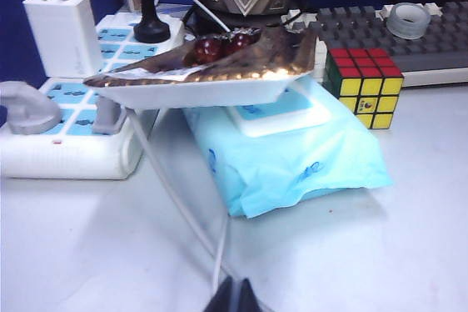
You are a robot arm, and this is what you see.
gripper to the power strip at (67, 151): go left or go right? Looks like left.
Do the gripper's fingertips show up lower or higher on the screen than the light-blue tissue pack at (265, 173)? The gripper's fingertips are lower in the photo.
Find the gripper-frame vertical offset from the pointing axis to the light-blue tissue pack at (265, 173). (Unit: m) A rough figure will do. The gripper should go 0.06 m down.
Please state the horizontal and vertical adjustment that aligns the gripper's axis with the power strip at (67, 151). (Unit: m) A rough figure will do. The gripper should go 0.14 m left and 0.07 m down.
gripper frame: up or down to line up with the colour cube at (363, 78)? Move down.
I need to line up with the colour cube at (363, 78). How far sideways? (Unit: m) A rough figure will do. I'd say 0.08 m right.
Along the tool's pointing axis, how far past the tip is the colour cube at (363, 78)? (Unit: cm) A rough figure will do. 23 cm or so.
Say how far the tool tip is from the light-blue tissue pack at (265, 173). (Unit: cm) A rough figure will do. I'd put it at 15 cm.
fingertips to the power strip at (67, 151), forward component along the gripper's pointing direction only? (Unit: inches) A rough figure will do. 6 in or so.
